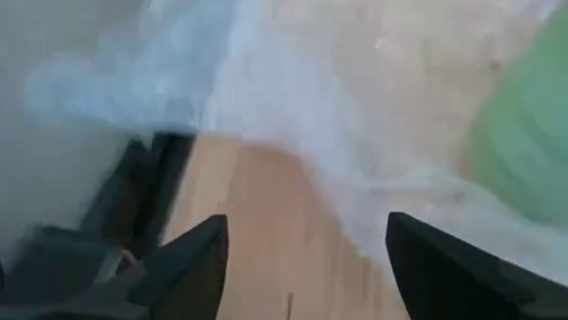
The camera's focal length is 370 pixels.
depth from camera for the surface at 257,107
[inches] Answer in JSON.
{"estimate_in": 7.4}

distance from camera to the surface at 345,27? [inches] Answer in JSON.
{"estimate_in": 9.3}

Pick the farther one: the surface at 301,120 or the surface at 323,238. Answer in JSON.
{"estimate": "surface at 301,120"}

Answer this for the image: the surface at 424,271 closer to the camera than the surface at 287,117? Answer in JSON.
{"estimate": true}

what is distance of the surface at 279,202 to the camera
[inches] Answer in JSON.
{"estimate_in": 6.4}

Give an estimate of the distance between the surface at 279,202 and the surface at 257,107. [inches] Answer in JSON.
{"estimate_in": 2.1}

